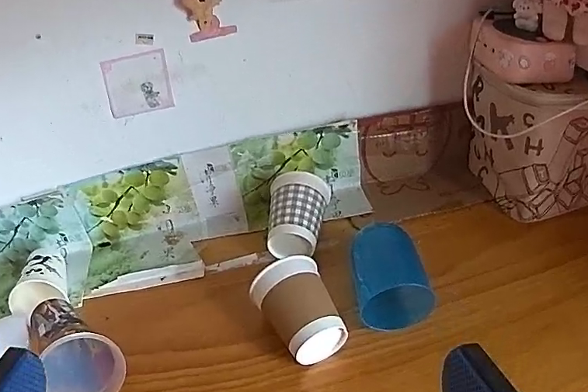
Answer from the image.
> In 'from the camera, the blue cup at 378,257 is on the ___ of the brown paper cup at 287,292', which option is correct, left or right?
right
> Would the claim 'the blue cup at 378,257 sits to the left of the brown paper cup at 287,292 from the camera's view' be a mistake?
yes
